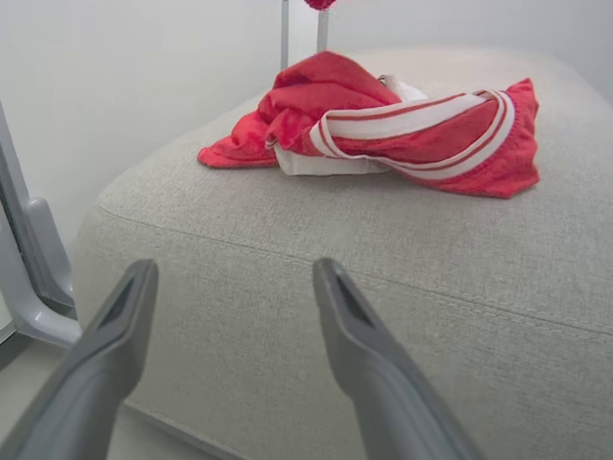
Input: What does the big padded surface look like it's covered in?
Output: Woven fabric
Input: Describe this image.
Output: A gripper with two grey fingers faces a crumpled red garment with white striped trim lying on a grey upholstered seat.
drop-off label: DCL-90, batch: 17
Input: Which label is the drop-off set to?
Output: The drop-off label is DCL-90.
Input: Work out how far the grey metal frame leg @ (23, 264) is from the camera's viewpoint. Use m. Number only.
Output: 0.583
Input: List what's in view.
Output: Red and white garment, grey upholstered seat, gripper fingers, grey frame, pale wall
